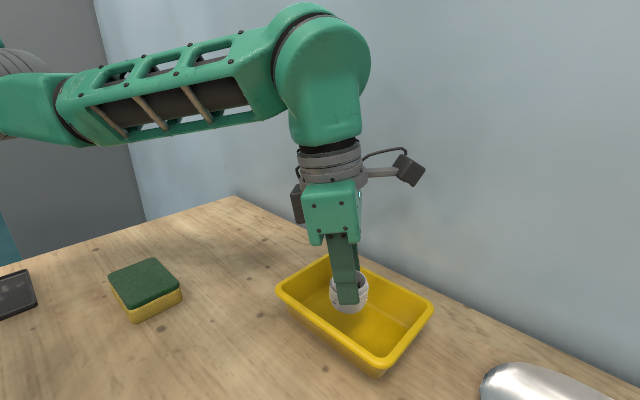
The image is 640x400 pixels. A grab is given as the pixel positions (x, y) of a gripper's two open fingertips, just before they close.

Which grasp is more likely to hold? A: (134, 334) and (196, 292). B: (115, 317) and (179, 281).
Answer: B

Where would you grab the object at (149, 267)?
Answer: [[115, 314], [183, 287]]

